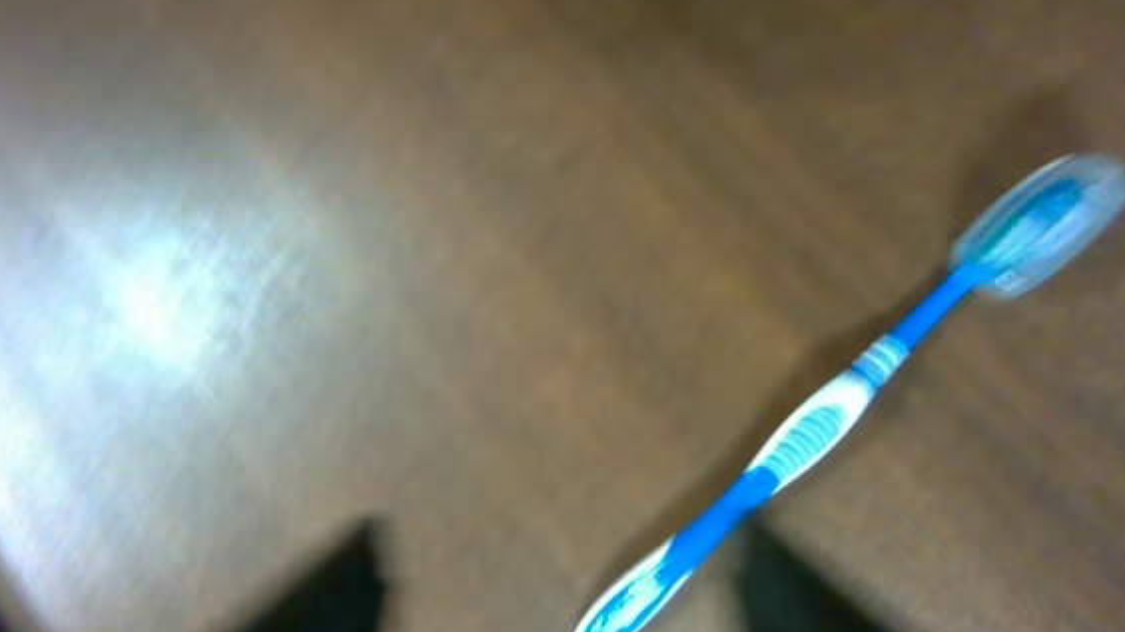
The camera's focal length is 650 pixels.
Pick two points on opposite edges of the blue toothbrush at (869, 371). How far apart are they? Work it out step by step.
Actual size ~ 19.0 cm
Edges: (583, 618), (1114, 161)
Size in the image = sqrt((1114 - 583)**2 + (618 - 161)**2) = 701 px
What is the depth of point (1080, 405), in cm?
16.8
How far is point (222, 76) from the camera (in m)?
0.23
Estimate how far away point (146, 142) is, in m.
0.24
